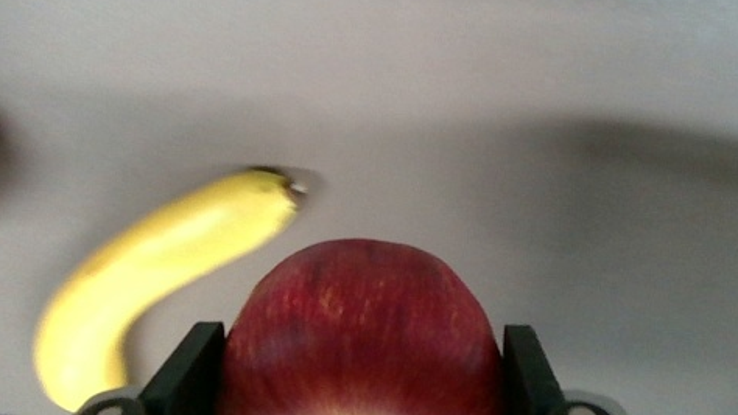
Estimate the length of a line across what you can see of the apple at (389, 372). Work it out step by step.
Actual size ≈ 6.1 cm
Edge pixels: (223, 372), (502, 372)
Size in pixels = 502 − 223 = 279 px
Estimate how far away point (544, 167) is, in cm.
32.1
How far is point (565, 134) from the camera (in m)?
0.316
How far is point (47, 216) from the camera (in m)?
0.315
